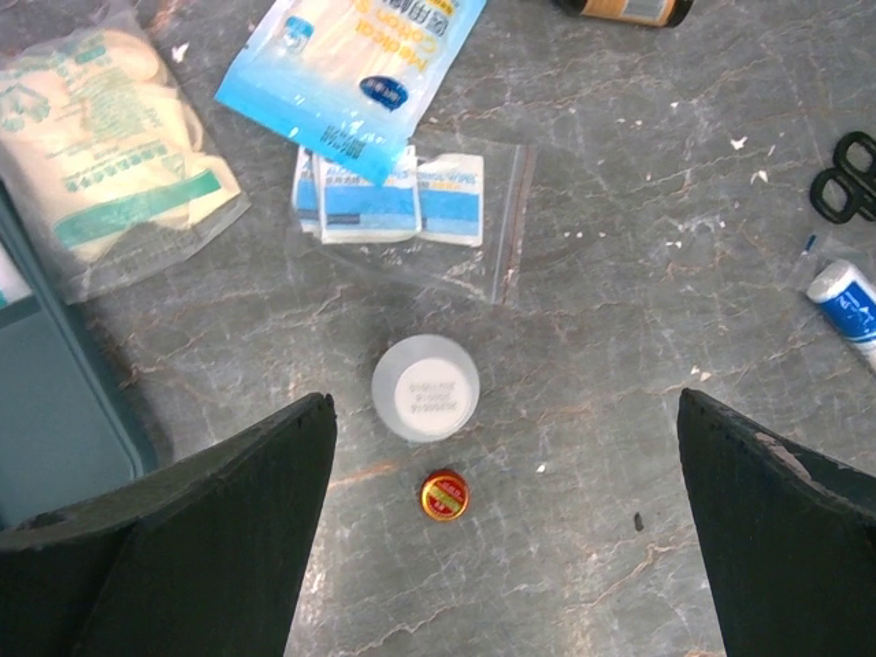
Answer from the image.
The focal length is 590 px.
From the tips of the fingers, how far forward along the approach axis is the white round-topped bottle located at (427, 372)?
0.047 m
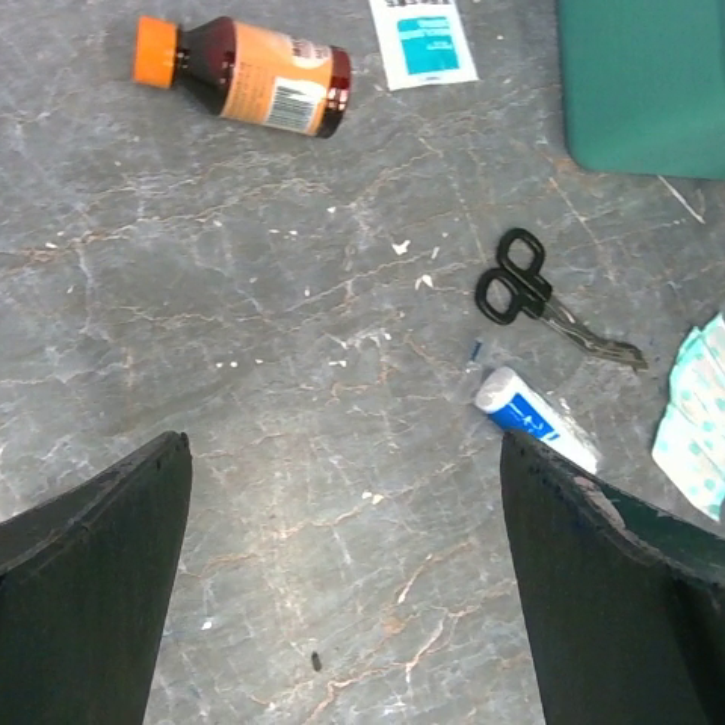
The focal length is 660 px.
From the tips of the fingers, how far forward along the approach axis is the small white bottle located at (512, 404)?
0.137 m
